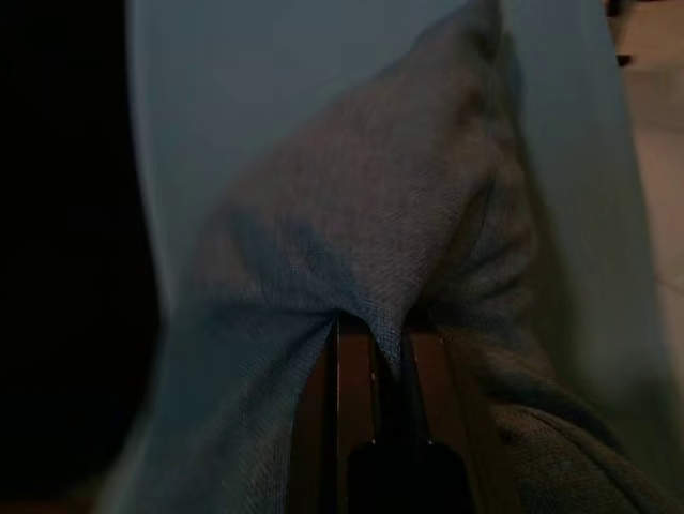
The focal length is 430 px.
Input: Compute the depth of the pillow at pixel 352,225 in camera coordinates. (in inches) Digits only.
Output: 4.0
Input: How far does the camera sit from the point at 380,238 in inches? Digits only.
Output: 3.8
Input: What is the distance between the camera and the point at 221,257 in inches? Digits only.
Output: 5.2
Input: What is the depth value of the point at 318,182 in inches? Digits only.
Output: 4.6
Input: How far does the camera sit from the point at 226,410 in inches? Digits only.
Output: 4.3
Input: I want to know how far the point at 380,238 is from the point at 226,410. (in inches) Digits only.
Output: 2.3
